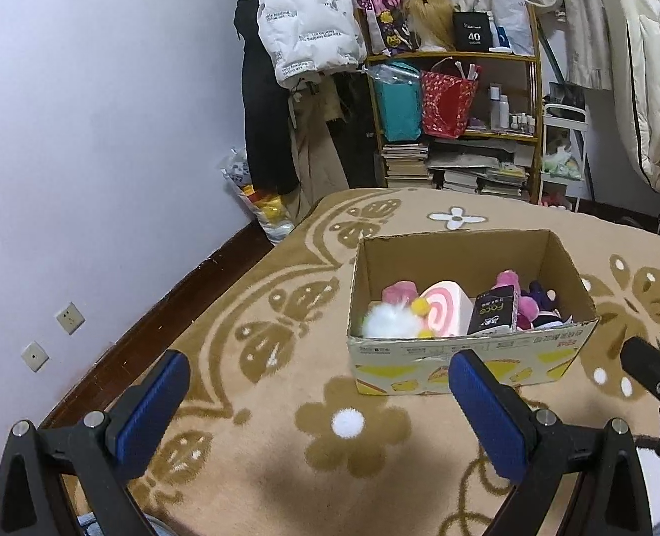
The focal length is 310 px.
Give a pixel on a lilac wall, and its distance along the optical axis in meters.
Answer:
(74, 137), 0.664 meters

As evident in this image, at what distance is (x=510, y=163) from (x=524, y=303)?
1096 mm

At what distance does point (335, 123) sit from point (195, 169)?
0.61 m

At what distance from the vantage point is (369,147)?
4.173ft

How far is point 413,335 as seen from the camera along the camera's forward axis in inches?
10.02

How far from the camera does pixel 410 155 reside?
3.800 ft

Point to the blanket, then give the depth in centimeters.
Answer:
(273, 436), 27.9 centimeters

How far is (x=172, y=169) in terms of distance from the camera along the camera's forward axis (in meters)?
1.02

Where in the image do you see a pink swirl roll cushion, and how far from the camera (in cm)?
(446, 310), 26.5 cm

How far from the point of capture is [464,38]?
0.81 meters

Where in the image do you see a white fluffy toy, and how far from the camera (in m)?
(388, 319), 0.262 m

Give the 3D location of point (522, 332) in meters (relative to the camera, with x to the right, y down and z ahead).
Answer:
(0.158, 0.053, 0.214)

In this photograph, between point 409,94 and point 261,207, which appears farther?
point 261,207

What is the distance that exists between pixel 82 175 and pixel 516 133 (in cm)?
156.4

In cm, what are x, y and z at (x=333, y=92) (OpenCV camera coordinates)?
(1.8, -70.8, 110.4)

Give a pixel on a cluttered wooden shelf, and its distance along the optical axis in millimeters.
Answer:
(464, 103), 910 millimeters

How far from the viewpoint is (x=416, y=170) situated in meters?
1.19

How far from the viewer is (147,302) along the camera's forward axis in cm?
104.3

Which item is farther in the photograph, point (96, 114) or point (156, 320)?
point (156, 320)

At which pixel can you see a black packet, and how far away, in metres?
(496, 314), 0.251 metres

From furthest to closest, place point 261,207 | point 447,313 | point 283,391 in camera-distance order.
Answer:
point 261,207, point 283,391, point 447,313

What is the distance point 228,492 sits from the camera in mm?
230

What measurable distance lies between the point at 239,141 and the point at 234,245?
1.577ft
